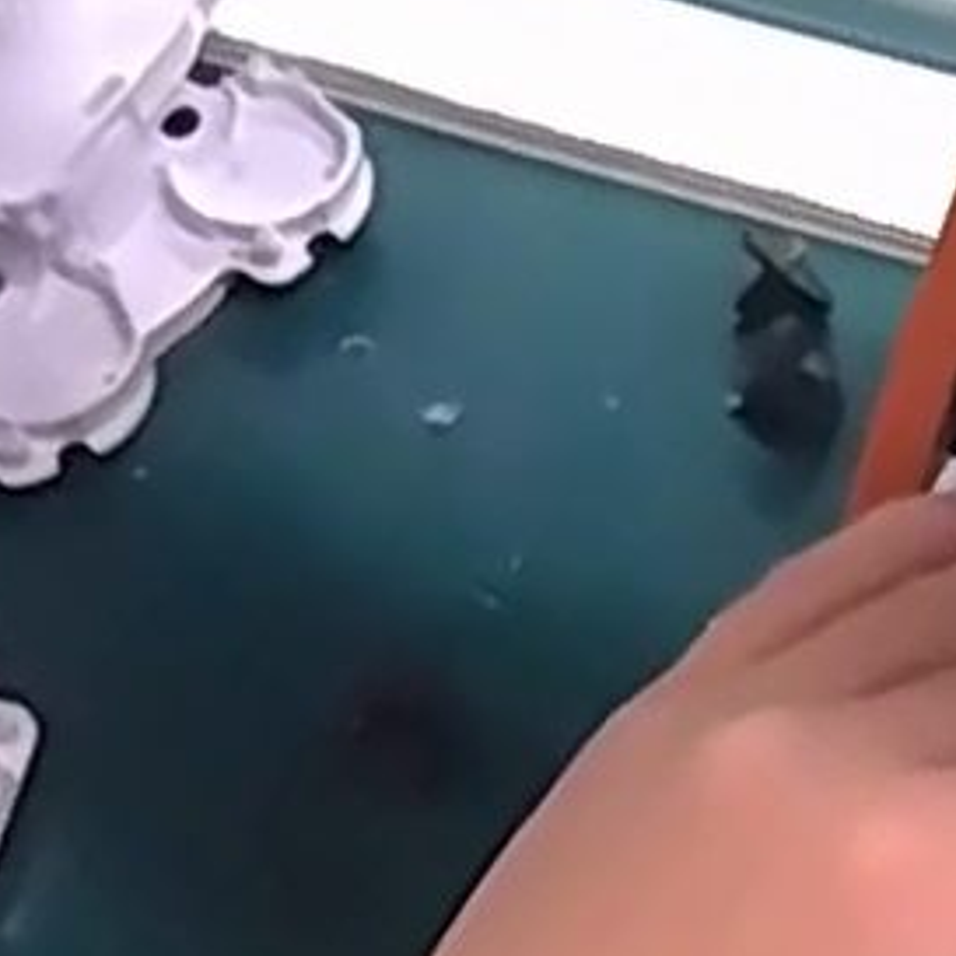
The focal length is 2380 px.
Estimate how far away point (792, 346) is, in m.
0.41
